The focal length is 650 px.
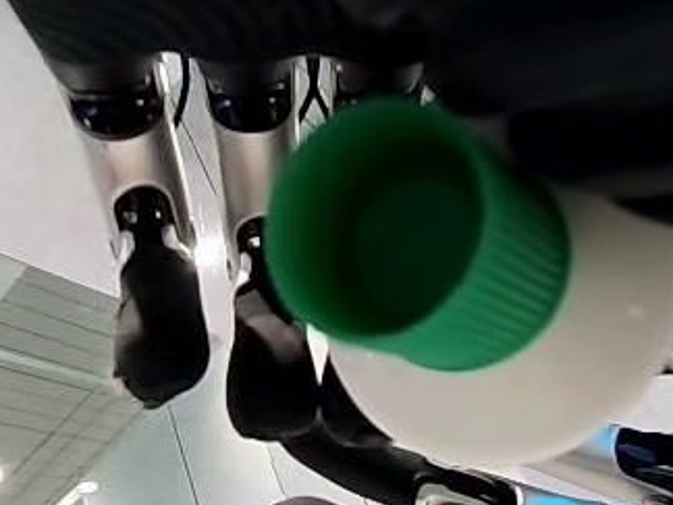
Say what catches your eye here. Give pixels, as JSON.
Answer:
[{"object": "green cap", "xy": [420, 233]}]

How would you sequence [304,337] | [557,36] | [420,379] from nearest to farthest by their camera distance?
[557,36], [420,379], [304,337]

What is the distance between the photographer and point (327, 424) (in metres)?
0.129

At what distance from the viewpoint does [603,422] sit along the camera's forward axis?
83 mm

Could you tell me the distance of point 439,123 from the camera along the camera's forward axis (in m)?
0.064

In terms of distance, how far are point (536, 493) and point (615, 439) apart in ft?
0.080

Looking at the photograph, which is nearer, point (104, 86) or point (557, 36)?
point (557, 36)

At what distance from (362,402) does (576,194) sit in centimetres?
4.3

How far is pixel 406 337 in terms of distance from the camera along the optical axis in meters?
0.066

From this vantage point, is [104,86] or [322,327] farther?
[104,86]

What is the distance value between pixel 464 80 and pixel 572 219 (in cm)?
2.0

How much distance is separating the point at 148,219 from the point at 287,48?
0.170 ft

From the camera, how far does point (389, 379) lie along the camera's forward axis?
0.289ft

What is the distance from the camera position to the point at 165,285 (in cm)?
12.4

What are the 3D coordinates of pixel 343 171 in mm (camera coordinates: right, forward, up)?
(1, 70, 8)

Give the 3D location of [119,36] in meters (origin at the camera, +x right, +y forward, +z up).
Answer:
(-0.026, 0.084, 0.026)

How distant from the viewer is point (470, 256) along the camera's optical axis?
2.49 inches

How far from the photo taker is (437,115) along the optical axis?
0.210ft
